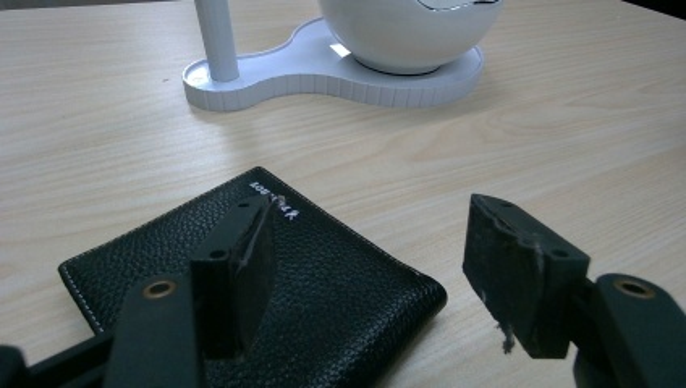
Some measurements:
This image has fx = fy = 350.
Q1. distance camera the spot at (237, 118)
Use mm. Just the number.
A1. 237

Q2. Range to the spot at (172, 128) (mm)? Just the number.
A2. 225

Q3. Need to know if the spot at (16, 84) is further from the camera than the spot at (389, 346).
A3. yes

Q4. Which one is more in the foreground, the spot at (508, 112) or the spot at (279, 293)?
A4. spot at (279, 293)

Q5. How much distance separates the camera from the spot at (614, 206) (mm)? Just the number.
A5. 197

